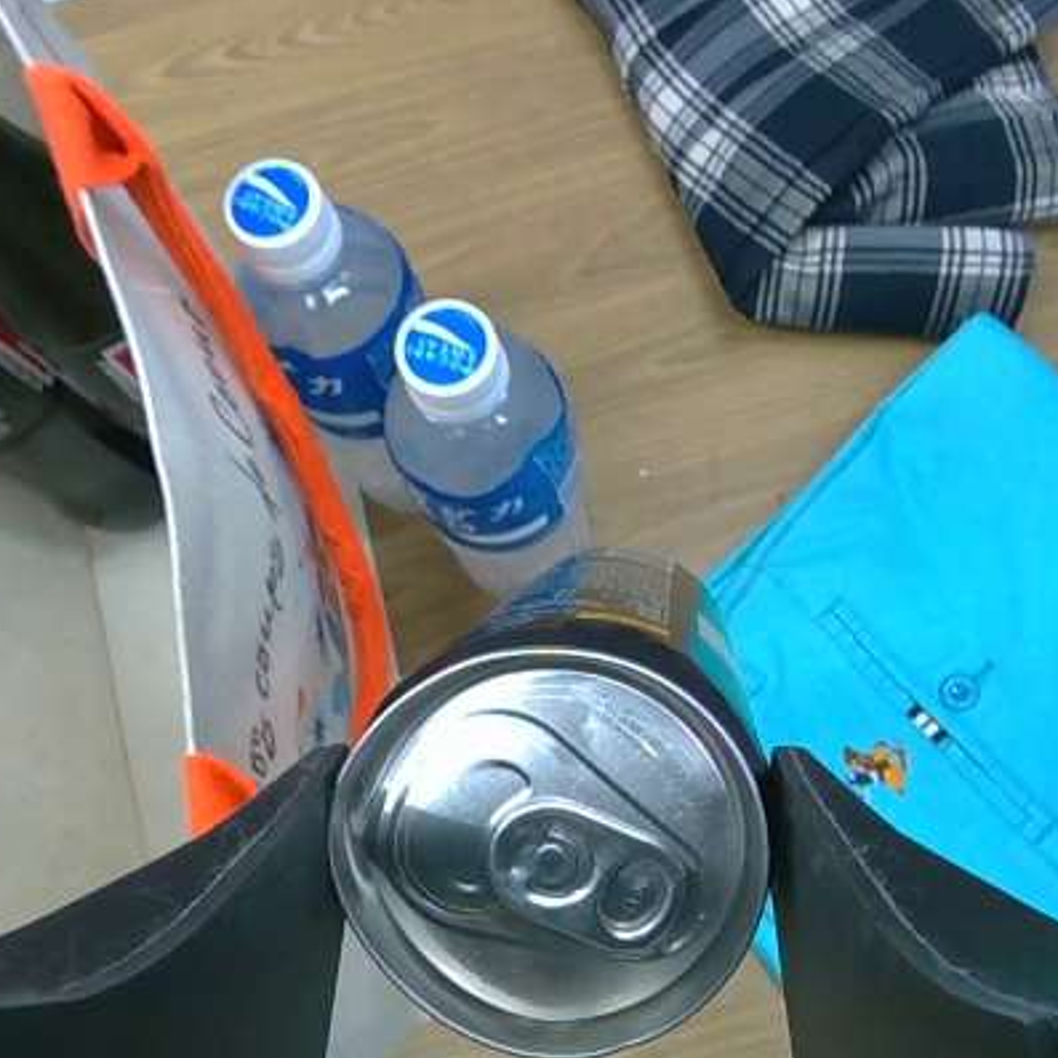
### To grasp the silver beverage can at pixel (x=552, y=838), what opening width is needed?
(a) 3.7 in (b) 2.2 in
b

### How far are the silver beverage can at pixel (x=552, y=838) and the orange strap at pixel (x=102, y=150) from each other?
(a) 4.8 in (b) 9.5 in (c) 18.8 in
b

### The silver beverage can at pixel (x=552, y=838) vs the orange strap at pixel (x=102, y=150), which is nearer the lens?
(a) the silver beverage can (b) the orange strap
a

